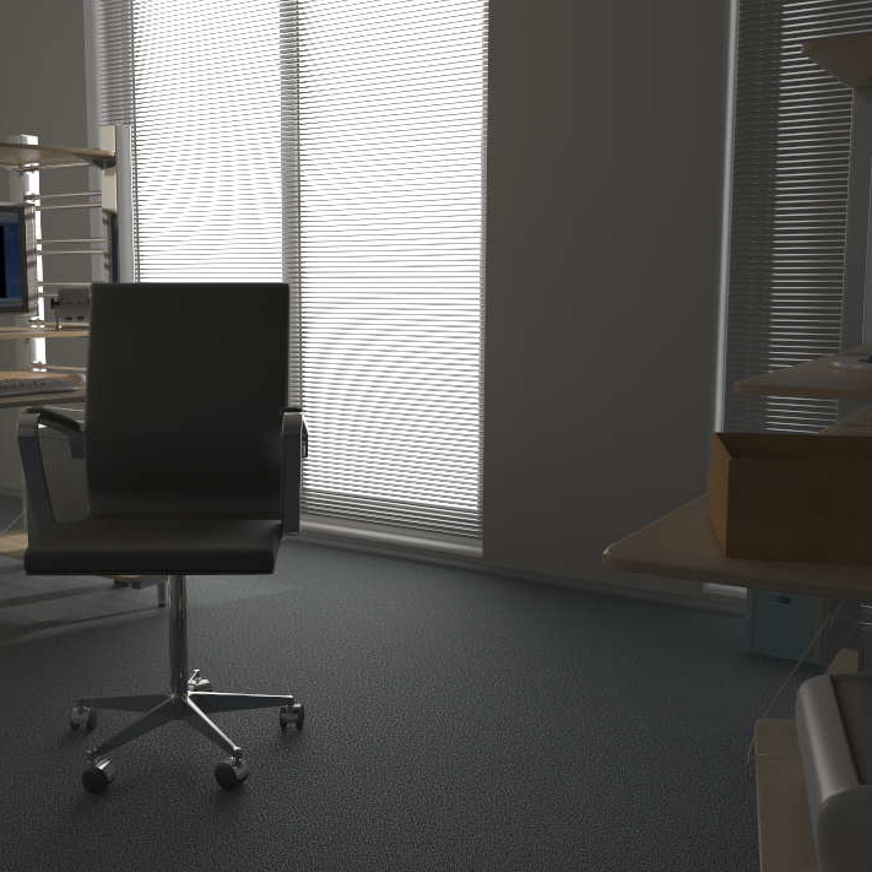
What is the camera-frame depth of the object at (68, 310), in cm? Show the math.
Opposite edges: (70, 286), (70, 327)
Actual size across the line of sight ~ 13.8 cm
Size in the image = 327 - 286 = 41 px
Focal length ~ 1090 px
Distance from the camera = focal length * actual size / size in the image = 1090 * 13.8 / 41 = 366.9 cm
